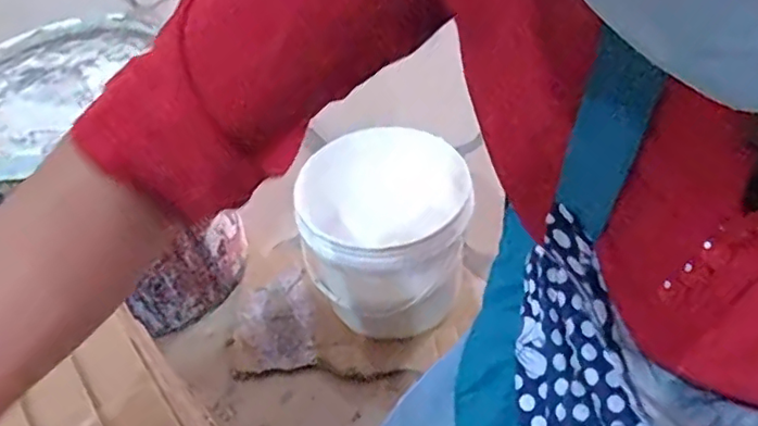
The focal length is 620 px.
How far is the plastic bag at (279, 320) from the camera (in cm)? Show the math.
Edge pixels: (291, 267), (291, 370)
Physical size: about 14.3 cm
Apparent size = 370 - 267 = 103 px
Depth = focal length * physical size / apparent size = 620 * 14.3 / 103 = 86.1 cm
